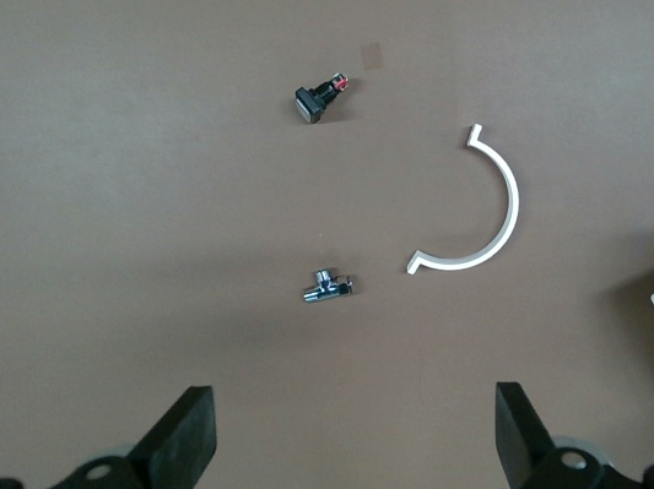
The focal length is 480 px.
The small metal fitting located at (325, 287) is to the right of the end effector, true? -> No.
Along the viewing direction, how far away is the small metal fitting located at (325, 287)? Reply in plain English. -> The camera is 22.9 inches from the small metal fitting located at (325, 287).
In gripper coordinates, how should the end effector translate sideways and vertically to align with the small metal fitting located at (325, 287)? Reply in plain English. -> The alignment correction needed for the small metal fitting located at (325, 287) in the gripper's own frame is 2.6 inches left and 2.5 inches down.
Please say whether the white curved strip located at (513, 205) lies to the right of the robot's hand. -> Yes.
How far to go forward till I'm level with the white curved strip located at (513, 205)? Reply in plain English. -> Close to 16.0 inches.
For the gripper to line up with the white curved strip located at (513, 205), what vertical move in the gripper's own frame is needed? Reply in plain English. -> Shift 1.5 inches up to line up.
